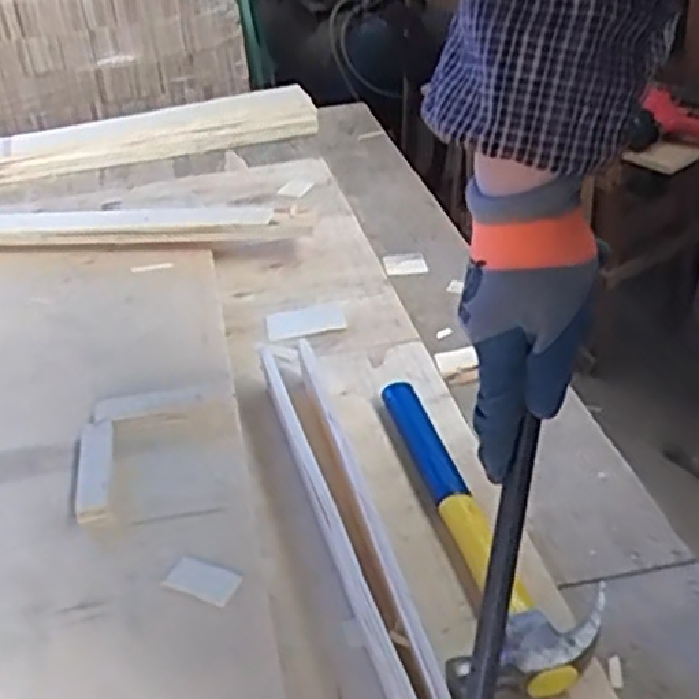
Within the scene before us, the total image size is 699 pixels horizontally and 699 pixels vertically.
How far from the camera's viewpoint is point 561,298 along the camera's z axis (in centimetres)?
42.7

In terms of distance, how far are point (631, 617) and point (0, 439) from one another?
555 millimetres

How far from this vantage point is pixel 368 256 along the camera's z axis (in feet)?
3.551

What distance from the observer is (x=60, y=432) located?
0.785m

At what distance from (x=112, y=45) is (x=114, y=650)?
5.844 feet

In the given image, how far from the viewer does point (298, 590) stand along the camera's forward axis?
25.82 inches

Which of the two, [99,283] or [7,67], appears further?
[7,67]

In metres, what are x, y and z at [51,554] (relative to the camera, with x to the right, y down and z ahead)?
(-0.232, 0.159, 0.653)

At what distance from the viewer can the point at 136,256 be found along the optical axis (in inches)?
41.33

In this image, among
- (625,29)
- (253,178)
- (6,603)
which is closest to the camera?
(625,29)

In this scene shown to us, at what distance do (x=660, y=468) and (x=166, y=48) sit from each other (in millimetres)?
1499

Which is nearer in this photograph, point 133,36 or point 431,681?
point 431,681

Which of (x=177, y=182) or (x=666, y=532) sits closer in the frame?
(x=666, y=532)

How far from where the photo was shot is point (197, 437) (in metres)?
0.768

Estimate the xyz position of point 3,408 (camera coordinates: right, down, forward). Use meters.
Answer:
(-0.338, 0.057, 0.813)

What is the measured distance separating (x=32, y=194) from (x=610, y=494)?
0.999 meters

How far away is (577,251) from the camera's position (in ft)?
1.395

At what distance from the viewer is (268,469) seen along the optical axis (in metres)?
0.787

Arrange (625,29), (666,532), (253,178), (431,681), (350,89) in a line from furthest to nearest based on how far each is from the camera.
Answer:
(350,89), (253,178), (666,532), (431,681), (625,29)

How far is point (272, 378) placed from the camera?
32.29 inches

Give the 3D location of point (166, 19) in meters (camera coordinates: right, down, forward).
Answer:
(-0.451, -0.813, 2.040)

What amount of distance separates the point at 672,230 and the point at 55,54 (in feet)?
4.892

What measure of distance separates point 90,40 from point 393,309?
4.705 ft
